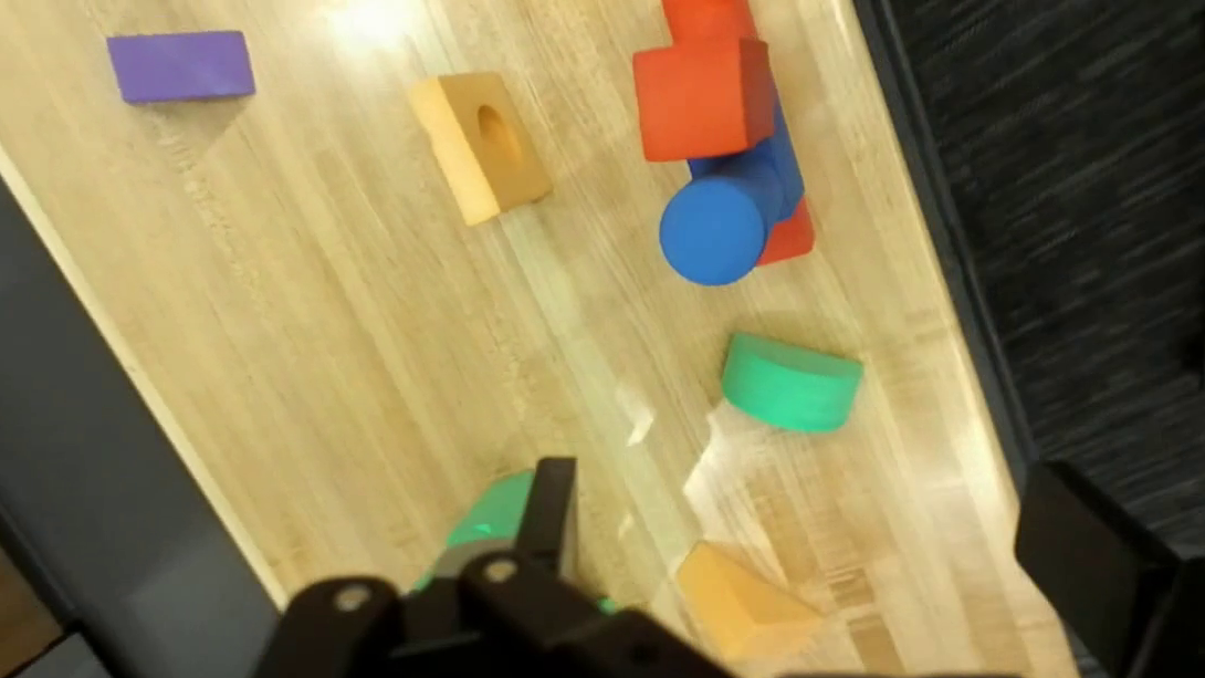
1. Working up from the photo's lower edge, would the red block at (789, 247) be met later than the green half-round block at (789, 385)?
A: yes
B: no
A
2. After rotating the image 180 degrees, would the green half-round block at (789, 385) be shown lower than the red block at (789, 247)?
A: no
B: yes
A
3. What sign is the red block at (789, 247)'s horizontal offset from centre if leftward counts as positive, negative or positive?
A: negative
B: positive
A
